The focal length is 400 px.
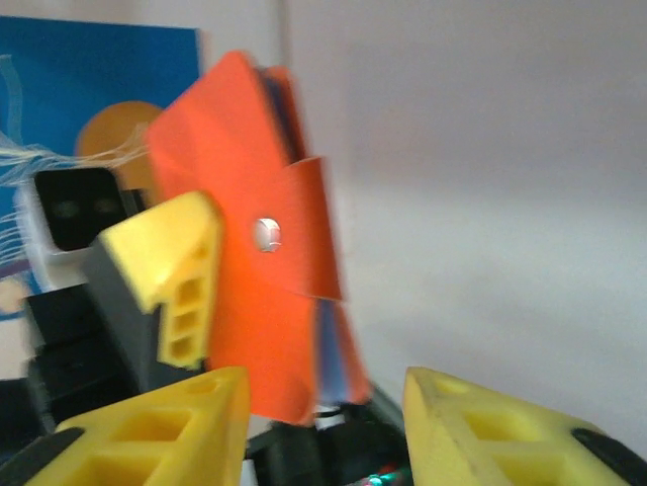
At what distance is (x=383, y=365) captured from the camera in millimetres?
442

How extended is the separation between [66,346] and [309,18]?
20.03 inches

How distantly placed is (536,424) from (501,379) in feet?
0.782

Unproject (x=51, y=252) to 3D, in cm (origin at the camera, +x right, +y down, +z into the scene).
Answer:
(-12.3, 0.4, 17.9)

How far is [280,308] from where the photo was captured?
0.115 metres

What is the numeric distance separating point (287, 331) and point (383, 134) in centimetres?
30.9

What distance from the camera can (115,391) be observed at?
0.163 m

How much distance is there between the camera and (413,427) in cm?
8.6

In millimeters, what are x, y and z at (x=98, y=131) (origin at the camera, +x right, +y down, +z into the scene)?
(-327, -164, 578)

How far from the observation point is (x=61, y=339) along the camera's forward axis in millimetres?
155

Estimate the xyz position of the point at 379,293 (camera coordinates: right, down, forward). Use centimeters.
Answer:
(6.3, 5.4, 43.0)

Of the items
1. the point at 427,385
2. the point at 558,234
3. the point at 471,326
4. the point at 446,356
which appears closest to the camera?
the point at 427,385

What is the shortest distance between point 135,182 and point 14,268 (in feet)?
0.680

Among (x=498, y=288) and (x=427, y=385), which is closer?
(x=427, y=385)

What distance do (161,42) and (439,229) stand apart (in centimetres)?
52.0

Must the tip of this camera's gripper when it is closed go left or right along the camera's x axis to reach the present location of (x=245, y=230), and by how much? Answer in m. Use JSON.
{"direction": "left", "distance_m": 0.025}

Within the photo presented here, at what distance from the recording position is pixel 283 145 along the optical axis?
106 mm

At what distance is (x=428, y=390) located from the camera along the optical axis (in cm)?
7.8

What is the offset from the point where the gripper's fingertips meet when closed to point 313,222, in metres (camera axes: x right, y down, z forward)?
(-0.003, -0.039, 0.009)

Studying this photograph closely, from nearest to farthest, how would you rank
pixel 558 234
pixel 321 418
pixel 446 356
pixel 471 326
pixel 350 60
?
pixel 558 234 < pixel 471 326 < pixel 446 356 < pixel 350 60 < pixel 321 418

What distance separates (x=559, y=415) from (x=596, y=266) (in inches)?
6.71

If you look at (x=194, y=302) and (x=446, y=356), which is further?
(x=446, y=356)

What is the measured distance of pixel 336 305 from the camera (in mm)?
109

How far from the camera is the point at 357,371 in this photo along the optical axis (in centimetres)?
11.1

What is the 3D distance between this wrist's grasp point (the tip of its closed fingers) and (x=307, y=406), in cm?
2.6

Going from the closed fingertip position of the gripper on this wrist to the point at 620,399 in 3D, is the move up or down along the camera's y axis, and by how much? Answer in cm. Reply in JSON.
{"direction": "down", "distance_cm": 4.6}

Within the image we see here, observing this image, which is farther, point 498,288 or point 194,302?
point 498,288
